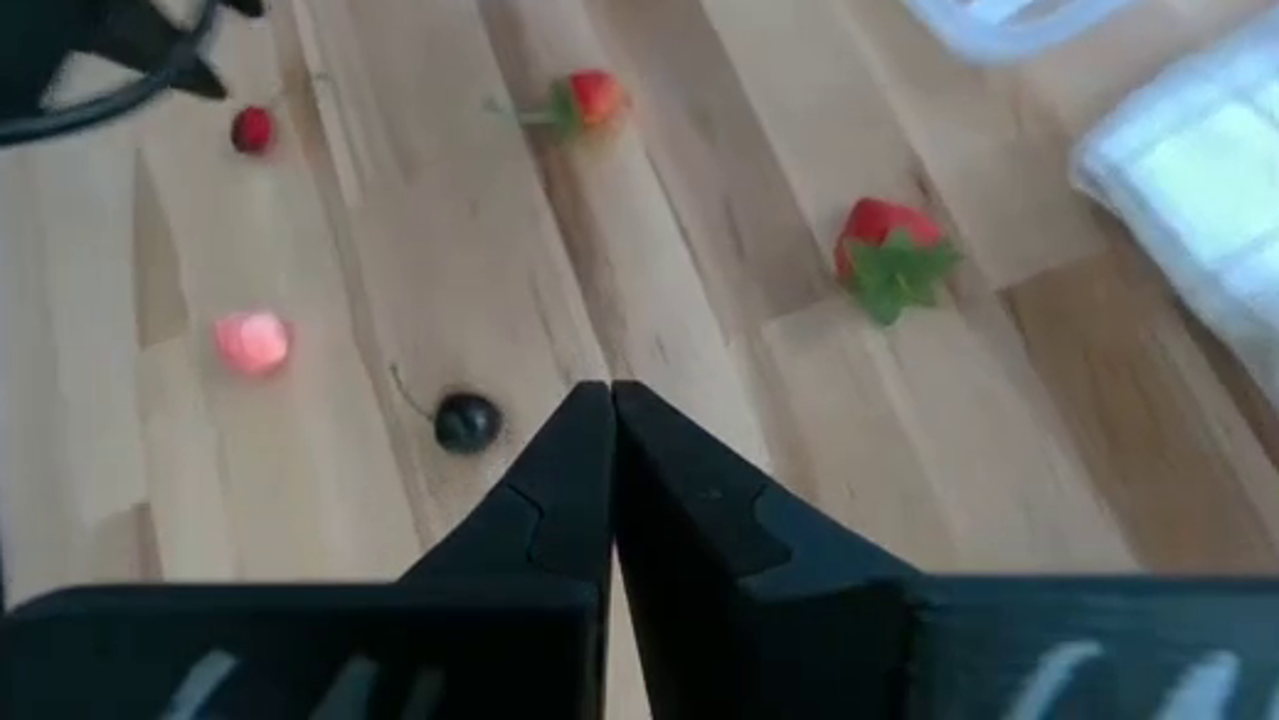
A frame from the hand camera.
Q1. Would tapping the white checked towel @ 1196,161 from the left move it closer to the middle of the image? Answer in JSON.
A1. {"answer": "no"}

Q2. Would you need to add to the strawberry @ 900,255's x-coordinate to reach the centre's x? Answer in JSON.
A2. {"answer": "no"}

